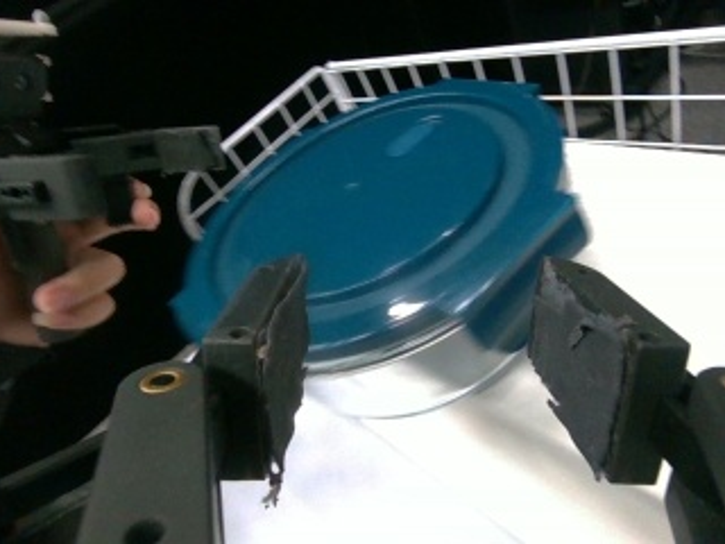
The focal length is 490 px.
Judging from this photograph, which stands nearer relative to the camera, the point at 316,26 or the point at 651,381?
the point at 651,381

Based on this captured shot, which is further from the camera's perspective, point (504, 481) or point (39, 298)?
point (504, 481)

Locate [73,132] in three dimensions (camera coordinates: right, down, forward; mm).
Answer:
(-160, -77, 274)

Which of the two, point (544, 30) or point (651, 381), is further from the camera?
point (544, 30)

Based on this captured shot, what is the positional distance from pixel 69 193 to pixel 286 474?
326 millimetres

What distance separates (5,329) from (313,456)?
25.3cm

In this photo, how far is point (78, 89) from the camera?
0.954 meters

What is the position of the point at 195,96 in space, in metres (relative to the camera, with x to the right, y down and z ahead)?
(-0.374, -0.396, 1.113)

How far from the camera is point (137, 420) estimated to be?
0.062m

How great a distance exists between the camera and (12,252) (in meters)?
0.260

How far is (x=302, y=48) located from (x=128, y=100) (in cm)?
46.6

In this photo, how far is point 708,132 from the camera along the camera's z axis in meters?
1.370

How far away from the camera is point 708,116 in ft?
4.629

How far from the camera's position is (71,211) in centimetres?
18.6

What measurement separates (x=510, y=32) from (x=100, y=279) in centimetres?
123.4

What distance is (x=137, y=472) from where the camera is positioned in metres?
0.054

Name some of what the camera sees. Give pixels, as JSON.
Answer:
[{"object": "container", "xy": [390, 214]}]

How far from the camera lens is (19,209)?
0.195m
